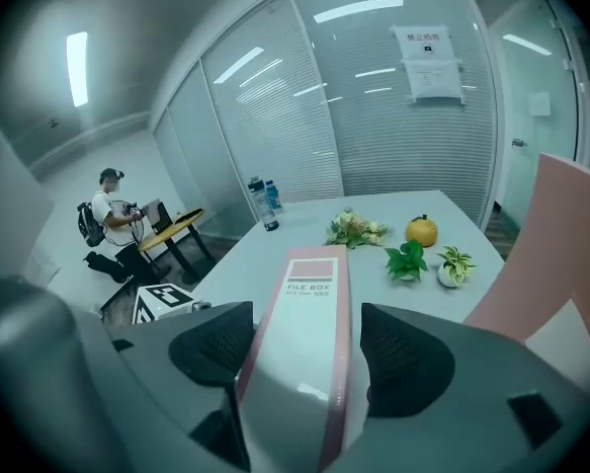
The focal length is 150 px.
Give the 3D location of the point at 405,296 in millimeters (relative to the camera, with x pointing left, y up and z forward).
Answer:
(-248, -139, 288)

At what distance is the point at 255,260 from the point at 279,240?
0.134 metres

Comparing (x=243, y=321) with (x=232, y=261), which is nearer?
(x=243, y=321)

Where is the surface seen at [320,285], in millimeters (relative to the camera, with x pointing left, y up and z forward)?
(-17, -33, 101)

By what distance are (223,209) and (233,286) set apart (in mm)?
1912

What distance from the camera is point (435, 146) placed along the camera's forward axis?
0.624 m

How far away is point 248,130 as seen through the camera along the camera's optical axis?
116.9 cm

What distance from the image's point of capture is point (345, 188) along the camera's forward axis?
1108 mm

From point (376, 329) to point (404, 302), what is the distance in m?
0.302

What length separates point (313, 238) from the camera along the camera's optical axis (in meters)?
0.580

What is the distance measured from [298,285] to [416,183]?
3.776ft

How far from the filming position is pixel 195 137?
1.528 meters

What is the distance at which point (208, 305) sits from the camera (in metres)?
0.195

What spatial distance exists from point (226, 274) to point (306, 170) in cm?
97.2

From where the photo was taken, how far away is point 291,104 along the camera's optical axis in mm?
883

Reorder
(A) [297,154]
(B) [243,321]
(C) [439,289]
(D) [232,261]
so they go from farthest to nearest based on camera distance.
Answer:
(A) [297,154], (D) [232,261], (C) [439,289], (B) [243,321]

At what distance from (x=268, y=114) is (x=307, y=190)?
0.706 m

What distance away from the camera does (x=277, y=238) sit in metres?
0.655

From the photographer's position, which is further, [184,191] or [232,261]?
[184,191]

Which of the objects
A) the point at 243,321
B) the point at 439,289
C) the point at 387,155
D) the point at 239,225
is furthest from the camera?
the point at 239,225

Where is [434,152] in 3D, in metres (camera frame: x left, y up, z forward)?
(-0.857, 0.513, 0.647)

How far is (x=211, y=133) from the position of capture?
4.525 feet

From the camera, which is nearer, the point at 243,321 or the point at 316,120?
the point at 243,321
